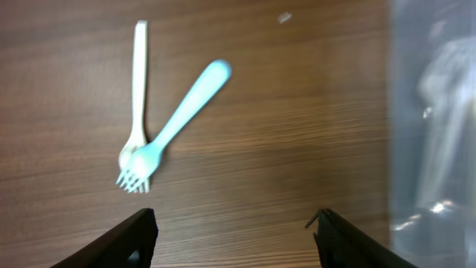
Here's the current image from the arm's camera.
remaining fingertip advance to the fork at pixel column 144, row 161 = 12 cm
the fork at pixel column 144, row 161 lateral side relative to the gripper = left
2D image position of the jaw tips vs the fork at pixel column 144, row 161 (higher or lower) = lower
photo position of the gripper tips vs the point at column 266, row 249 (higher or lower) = higher
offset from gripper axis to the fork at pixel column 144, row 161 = left 9 cm, down 5 cm
